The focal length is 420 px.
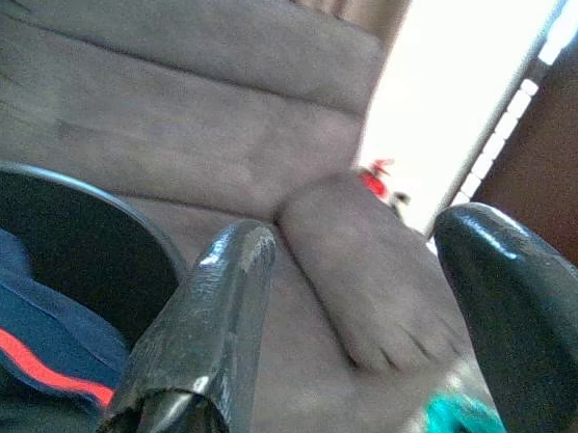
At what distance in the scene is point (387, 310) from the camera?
0.747 metres

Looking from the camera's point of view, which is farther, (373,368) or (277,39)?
(277,39)

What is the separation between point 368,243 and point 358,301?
149mm

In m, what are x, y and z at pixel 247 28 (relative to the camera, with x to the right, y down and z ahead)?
(-0.094, -0.428, 0.962)

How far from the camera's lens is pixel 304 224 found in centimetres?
96.1

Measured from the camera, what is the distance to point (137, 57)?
2.977 ft

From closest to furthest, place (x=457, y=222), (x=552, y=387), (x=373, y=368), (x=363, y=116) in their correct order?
(x=552, y=387) → (x=457, y=222) → (x=373, y=368) → (x=363, y=116)

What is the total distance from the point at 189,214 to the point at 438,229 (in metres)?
0.864

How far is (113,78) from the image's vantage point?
0.887 metres

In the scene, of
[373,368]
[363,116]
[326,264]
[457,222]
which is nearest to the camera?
[457,222]

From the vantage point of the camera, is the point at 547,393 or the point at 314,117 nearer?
the point at 547,393

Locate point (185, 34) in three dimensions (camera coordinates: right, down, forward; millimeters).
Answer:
(-227, -398, 923)

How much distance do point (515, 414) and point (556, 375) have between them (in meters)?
0.013

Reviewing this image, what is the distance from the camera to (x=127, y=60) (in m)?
0.899

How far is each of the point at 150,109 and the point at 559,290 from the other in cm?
94.0

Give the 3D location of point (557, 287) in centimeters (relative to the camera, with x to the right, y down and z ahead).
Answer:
(4.2, 1.1, 6.5)

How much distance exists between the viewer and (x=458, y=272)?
0.302 ft

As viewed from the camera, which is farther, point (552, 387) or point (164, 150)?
point (164, 150)

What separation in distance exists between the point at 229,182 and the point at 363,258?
0.357 metres

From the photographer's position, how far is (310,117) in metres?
1.053

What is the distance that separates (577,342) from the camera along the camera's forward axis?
0.059 meters

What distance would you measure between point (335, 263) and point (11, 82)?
0.747 meters

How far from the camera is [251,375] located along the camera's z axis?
0.070 meters
